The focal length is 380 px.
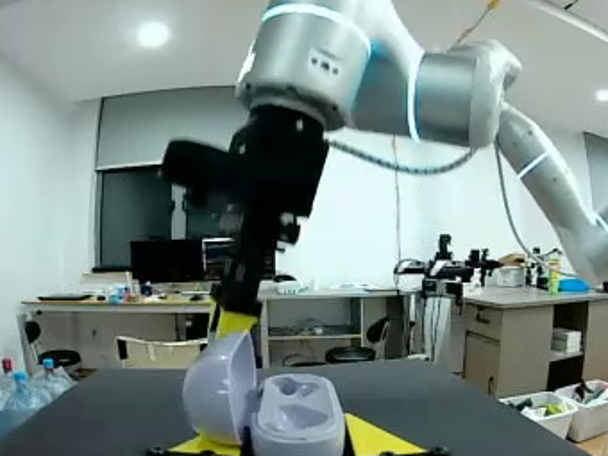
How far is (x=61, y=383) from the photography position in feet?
4.783

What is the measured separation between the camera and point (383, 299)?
106.89 inches

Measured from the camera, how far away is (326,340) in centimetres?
264.3

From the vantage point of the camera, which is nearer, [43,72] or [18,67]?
[18,67]

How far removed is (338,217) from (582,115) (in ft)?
9.276

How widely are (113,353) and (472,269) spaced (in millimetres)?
2733

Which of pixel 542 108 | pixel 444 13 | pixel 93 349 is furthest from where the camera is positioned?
pixel 542 108

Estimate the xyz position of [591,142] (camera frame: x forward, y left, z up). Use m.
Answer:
(3.305, -3.248, 1.099)

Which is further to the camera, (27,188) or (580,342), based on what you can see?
(27,188)

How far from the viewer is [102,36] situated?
6.553 ft

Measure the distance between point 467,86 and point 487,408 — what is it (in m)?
0.407

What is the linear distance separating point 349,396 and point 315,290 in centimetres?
197.3

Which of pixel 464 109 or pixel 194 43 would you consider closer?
pixel 464 109

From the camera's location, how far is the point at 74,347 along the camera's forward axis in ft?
8.615

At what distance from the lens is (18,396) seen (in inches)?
46.92

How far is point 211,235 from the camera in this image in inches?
119.58

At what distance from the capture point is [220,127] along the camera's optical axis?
307.2 centimetres

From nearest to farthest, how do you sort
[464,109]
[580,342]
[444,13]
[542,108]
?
[464,109]
[580,342]
[444,13]
[542,108]

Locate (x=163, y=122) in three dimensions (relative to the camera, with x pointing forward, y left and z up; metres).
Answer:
(3.032, 1.202, 0.943)

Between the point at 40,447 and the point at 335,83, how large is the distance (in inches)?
18.85

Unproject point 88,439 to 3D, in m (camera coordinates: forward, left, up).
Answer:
(0.342, 0.259, -0.243)

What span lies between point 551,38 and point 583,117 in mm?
1628

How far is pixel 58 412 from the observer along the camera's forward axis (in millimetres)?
404
